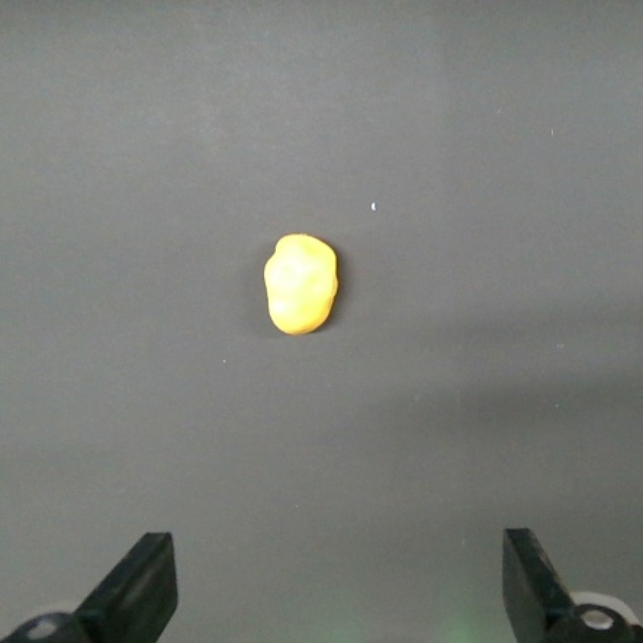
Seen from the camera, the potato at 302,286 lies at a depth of 50.9 cm.
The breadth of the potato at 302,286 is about 6.8 cm.
